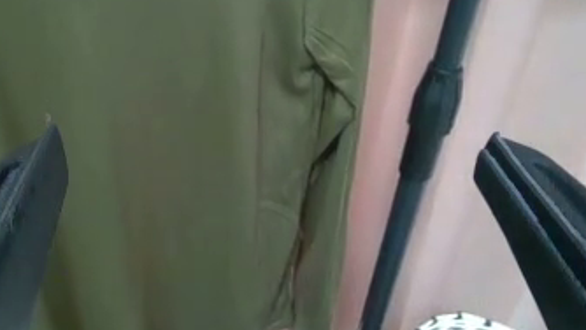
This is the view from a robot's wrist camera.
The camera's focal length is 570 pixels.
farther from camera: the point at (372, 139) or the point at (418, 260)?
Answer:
the point at (418, 260)
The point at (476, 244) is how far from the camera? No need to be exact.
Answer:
90 cm
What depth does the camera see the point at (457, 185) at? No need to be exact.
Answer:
84 cm
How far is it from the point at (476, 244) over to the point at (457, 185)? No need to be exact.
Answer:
12 cm
